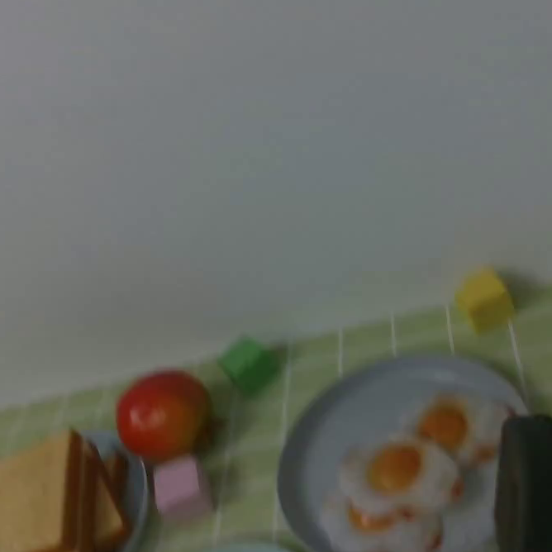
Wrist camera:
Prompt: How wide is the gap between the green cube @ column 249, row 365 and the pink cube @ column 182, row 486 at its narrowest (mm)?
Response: 69

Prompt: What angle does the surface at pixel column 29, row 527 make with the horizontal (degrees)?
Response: 3

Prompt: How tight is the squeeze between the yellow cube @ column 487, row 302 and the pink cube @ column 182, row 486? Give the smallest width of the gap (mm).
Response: 205

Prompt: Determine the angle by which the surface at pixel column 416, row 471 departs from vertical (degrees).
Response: 88

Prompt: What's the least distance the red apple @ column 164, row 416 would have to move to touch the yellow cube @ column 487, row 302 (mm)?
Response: 184

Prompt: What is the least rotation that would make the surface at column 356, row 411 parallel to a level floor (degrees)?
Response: 8

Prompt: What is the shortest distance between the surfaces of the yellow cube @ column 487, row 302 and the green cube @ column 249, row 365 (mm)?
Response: 140

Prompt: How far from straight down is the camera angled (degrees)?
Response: 53

